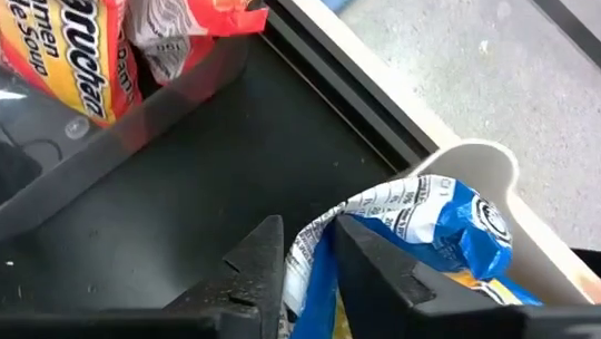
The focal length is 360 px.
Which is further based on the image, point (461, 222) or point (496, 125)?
point (496, 125)

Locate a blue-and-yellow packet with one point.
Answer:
(434,225)

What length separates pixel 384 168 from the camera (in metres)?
0.22

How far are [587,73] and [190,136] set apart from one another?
1.44m

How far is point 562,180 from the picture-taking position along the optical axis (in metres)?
1.14

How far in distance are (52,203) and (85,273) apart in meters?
0.04

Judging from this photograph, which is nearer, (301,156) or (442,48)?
(301,156)

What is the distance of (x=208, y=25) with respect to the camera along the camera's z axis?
0.382ft

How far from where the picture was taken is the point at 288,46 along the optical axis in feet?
0.69

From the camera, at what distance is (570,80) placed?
3.918 ft

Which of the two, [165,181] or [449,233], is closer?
[449,233]

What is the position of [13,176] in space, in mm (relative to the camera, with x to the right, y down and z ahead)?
(-153, 4, 184)

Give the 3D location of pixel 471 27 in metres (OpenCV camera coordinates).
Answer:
(0.532, -0.443, 1.158)

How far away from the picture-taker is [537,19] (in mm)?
1205

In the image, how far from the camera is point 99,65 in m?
0.14

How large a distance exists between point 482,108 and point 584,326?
122.5 cm

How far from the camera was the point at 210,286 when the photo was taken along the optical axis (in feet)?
0.21

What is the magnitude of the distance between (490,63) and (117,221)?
4.046 ft
